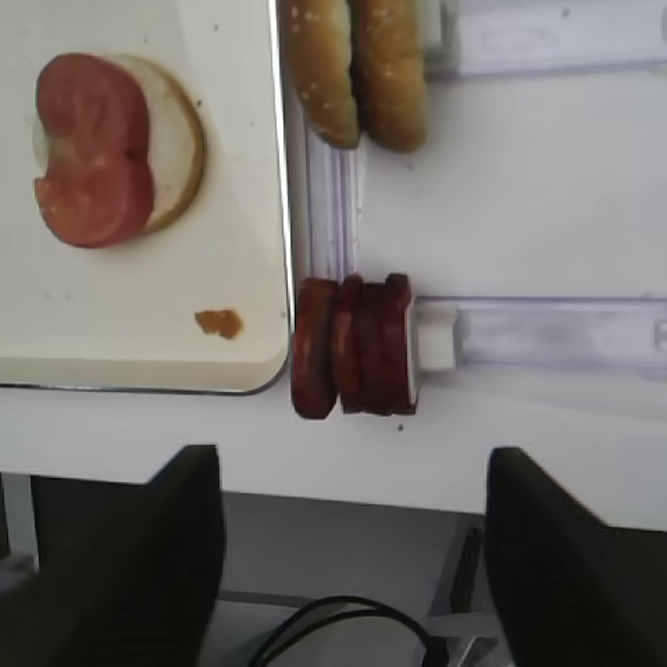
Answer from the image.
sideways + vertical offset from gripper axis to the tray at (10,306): left: 187 mm and down: 66 mm
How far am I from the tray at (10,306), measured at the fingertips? 315 mm
